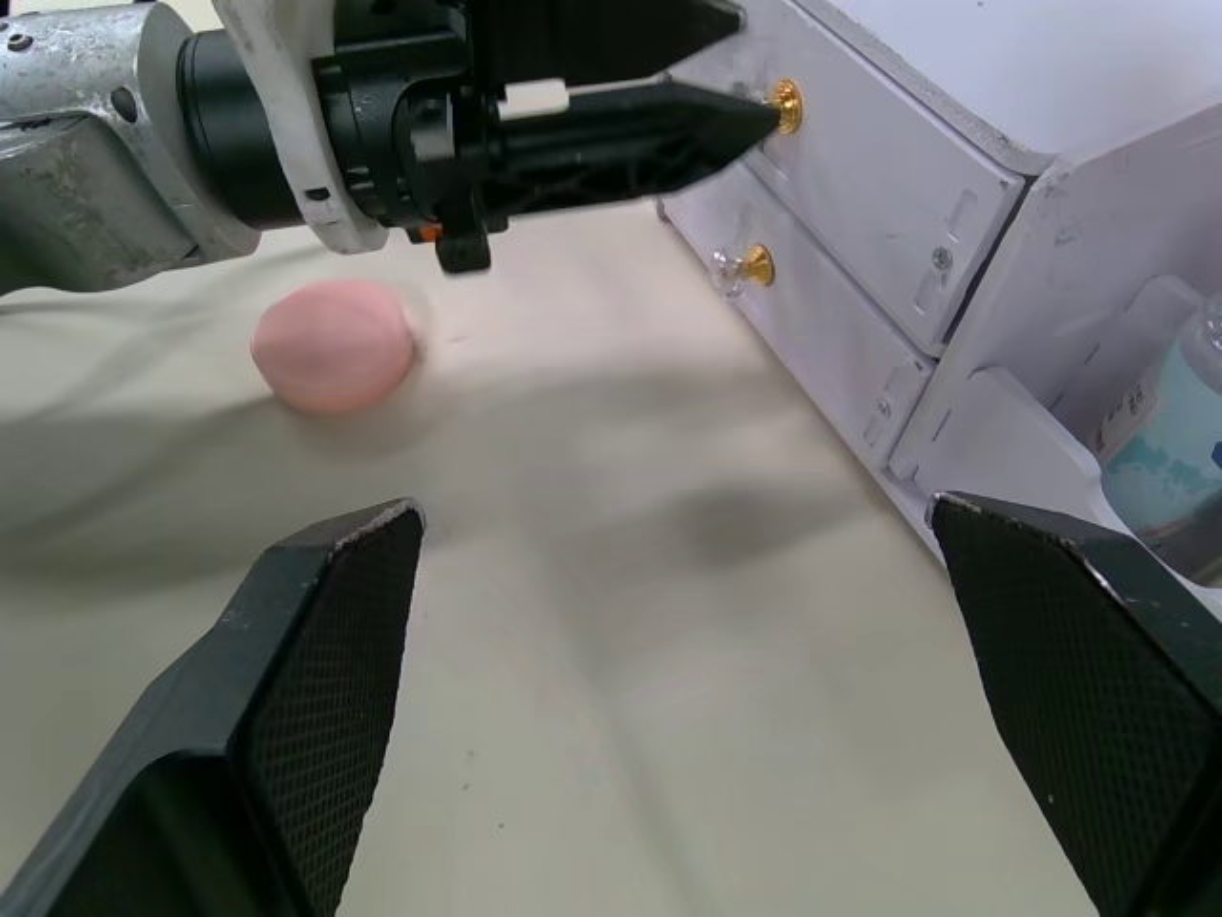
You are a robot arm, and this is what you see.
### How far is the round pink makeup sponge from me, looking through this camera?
Approximately 259 millimeters

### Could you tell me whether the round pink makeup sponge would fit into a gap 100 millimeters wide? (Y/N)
Y

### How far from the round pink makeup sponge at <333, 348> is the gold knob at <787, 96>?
Approximately 167 millimeters

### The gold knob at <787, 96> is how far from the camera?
Approximately 185 millimeters

